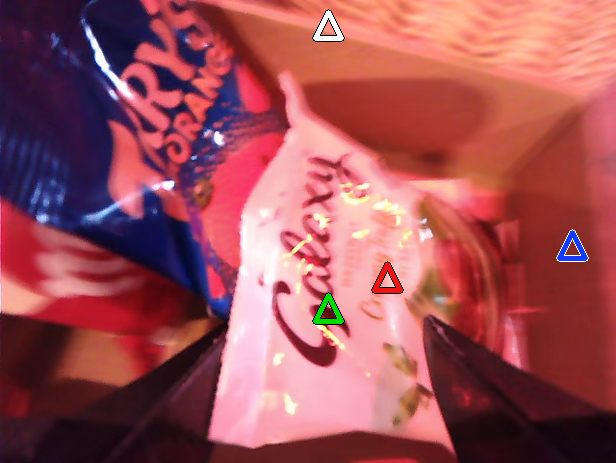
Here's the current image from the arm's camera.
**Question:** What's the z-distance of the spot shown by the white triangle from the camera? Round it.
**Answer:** ~18 cm

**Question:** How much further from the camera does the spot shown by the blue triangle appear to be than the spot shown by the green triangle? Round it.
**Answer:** ~4 cm

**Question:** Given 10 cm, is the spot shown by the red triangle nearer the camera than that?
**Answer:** no

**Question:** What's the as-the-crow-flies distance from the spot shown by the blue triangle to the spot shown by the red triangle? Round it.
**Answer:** ~9 cm

